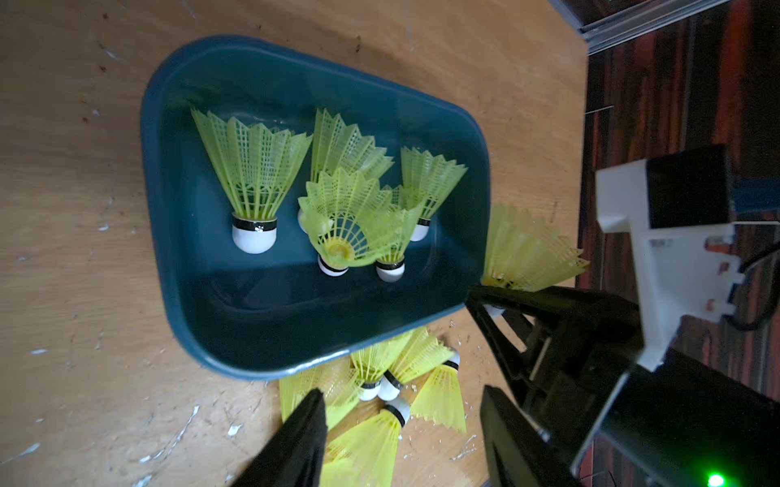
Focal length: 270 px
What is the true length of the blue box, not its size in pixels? Approx. 24.0 cm
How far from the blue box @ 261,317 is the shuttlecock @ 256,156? Approx. 11.0 cm
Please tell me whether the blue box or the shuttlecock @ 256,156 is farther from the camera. The blue box
